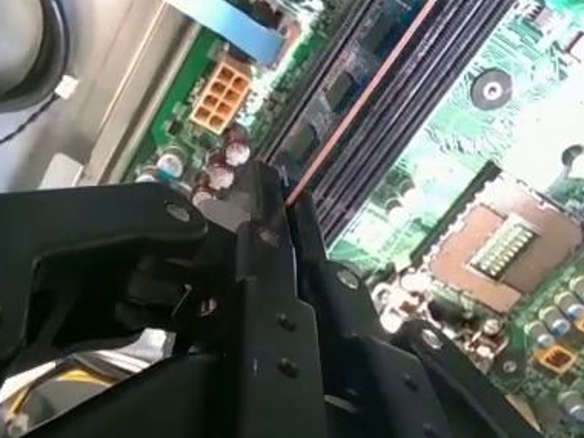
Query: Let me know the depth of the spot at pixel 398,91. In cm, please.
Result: Roughly 17.2 centimetres.
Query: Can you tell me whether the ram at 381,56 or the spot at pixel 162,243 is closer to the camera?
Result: The spot at pixel 162,243.
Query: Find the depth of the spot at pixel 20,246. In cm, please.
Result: Roughly 8.0 centimetres.
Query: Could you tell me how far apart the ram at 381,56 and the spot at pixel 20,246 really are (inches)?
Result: Roughly 4.6 inches.
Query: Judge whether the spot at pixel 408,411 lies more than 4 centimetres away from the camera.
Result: Yes.
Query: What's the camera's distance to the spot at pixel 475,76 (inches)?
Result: Roughly 6.9 inches.
